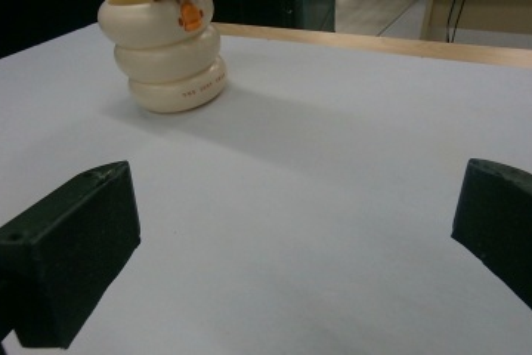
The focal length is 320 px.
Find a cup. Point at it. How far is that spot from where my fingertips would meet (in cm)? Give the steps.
Where the fingertips would meet: at (298, 196), depth ~ 11.2 cm
Cup: at (169, 56), depth ~ 28.1 cm
Forward = object depth - fingertip depth = 28.1 - 11.2 = 16.9 cm
Right of the fingertips ~ -10.0 cm
Down from the fingertips ~ -11.2 cm
Distance = sqrt(forward**2 + right**2 + down**2) = sqrt(16.9**2 + (-10.0)**2 + (-11.2)**2) = 22.6 cm
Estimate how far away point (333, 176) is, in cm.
22.8
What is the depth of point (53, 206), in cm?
6.6
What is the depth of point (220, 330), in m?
0.157
